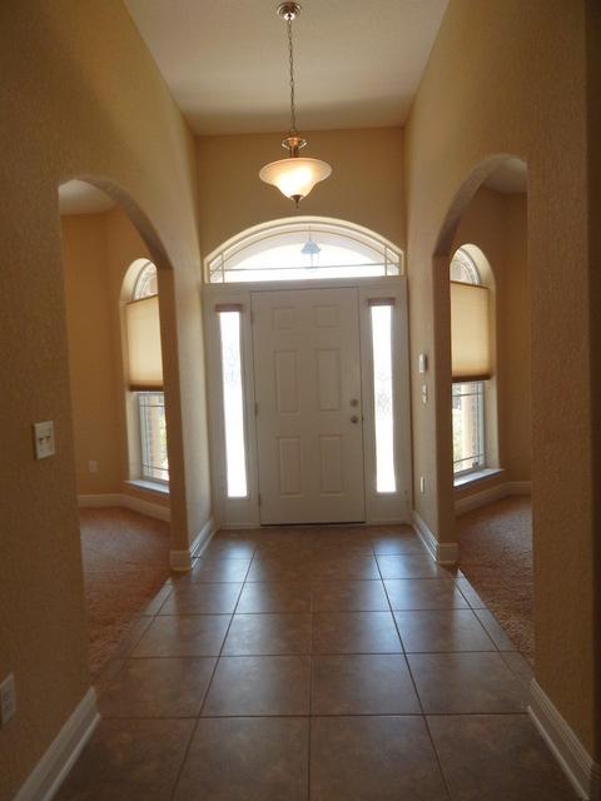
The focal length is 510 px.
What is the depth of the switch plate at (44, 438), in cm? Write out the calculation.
Endpoints: (42, 421), (45, 459)
Real size ≈ 12.5 cm
Apparent size = √((45 − 42)² + (459 − 421)²) = 38 px
Distance = focal length × real size ÷ apparent size = 510 × 12.5 ÷ 38 = 167.8 cm
